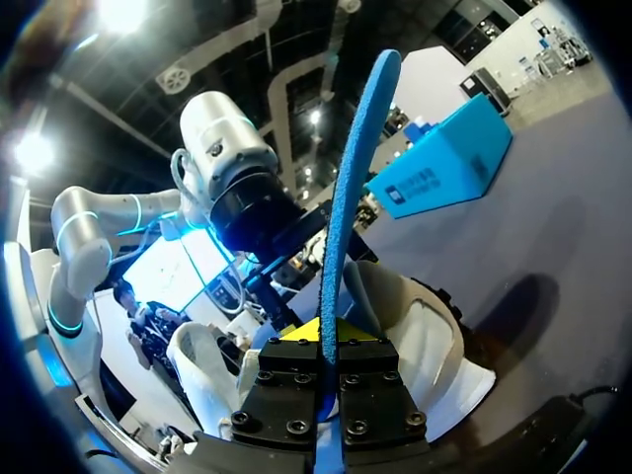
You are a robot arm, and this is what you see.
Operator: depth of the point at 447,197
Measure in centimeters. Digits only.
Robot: 36.8
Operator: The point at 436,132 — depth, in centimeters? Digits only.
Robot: 27.7
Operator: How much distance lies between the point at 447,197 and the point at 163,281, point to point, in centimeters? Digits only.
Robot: 202.1
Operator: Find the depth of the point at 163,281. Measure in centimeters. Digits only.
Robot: 137.1
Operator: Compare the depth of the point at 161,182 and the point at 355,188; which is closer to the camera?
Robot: point at 355,188
